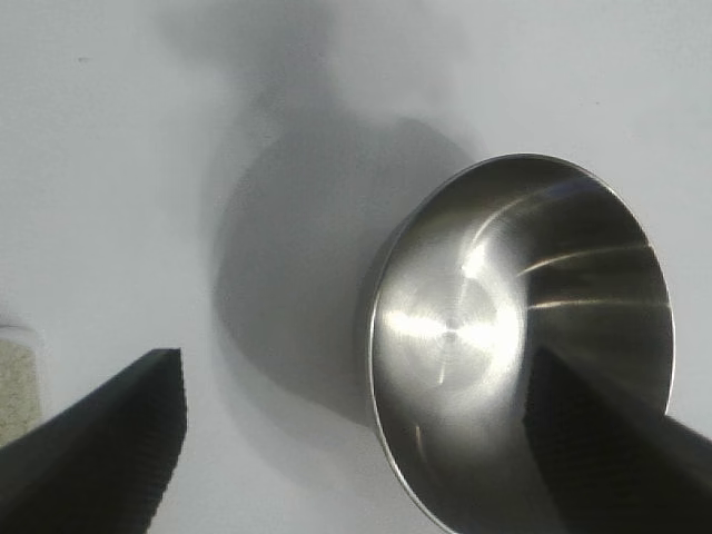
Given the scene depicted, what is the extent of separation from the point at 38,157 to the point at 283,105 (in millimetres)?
140

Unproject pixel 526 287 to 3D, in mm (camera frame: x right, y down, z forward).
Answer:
(103, 22, 363)

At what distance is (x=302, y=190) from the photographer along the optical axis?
36.1 centimetres

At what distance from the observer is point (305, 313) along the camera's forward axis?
349mm

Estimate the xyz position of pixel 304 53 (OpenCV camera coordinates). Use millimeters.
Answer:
(-38, -128, 371)

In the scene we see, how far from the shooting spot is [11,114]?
0.999 ft

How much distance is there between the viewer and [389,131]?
38.8cm

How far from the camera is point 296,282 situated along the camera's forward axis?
350 mm

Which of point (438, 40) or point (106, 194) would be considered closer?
point (106, 194)

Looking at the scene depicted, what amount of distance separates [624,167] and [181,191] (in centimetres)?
32.8

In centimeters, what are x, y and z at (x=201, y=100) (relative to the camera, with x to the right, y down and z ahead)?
(-9.6, -9.0, 34.4)

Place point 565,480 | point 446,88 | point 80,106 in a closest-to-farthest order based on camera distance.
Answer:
1. point 565,480
2. point 80,106
3. point 446,88

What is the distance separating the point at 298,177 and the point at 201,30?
104mm

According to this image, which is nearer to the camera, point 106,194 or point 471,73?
point 106,194

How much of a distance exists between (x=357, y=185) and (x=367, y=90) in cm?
6.6

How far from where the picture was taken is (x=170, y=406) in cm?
11.4

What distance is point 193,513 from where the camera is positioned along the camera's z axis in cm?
32.4

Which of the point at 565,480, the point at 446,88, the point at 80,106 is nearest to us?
the point at 565,480

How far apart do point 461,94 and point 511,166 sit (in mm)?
134

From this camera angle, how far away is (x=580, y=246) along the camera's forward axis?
0.335 m

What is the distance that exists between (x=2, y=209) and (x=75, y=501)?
271 mm

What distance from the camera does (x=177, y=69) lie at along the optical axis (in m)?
0.340
